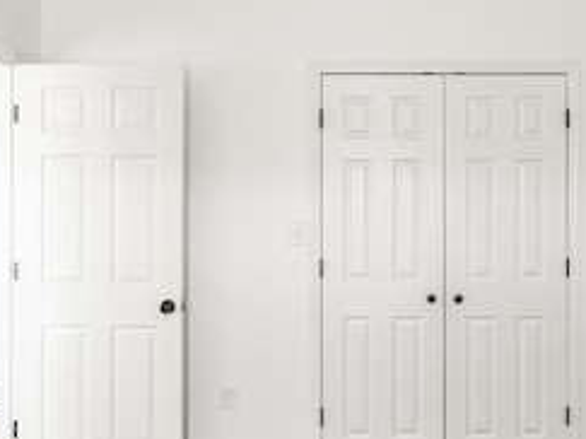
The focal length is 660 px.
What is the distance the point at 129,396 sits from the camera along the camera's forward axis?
322cm

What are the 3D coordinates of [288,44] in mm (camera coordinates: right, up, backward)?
(-2, 875, -3316)

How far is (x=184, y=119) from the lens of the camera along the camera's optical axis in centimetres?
323

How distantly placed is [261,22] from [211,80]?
38 cm

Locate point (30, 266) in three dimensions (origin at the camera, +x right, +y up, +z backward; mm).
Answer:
(-1198, -220, -3292)

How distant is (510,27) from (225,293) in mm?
1954

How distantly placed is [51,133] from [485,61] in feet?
6.92

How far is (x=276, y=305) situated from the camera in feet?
10.9

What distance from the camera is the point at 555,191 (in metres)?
3.15

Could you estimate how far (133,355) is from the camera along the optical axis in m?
3.22

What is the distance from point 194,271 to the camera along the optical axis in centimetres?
340

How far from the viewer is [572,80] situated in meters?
3.11

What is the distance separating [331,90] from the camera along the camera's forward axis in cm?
330

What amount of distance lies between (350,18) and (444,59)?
51cm

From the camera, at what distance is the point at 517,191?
318 cm

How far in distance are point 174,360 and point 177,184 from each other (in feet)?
2.70

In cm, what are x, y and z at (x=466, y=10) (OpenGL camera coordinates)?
(88, 105, -319)

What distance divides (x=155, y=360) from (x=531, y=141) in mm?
2113
